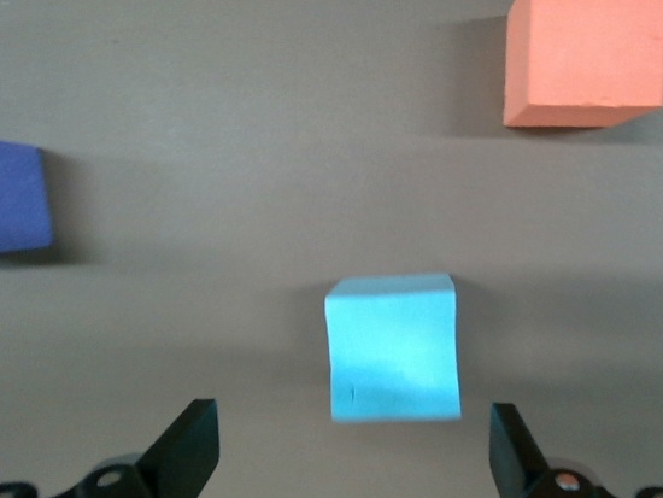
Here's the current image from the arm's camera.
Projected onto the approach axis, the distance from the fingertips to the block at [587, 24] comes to 2.3 inches.
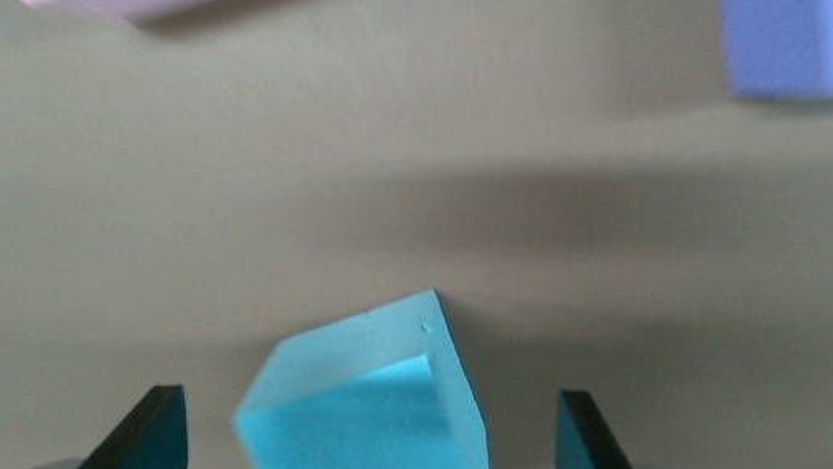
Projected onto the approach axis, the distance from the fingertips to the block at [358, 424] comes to 0.8 inches.
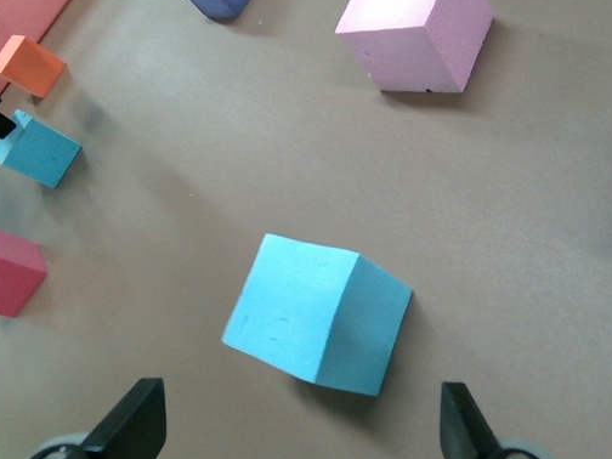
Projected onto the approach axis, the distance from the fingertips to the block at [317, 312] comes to 2.0 inches.
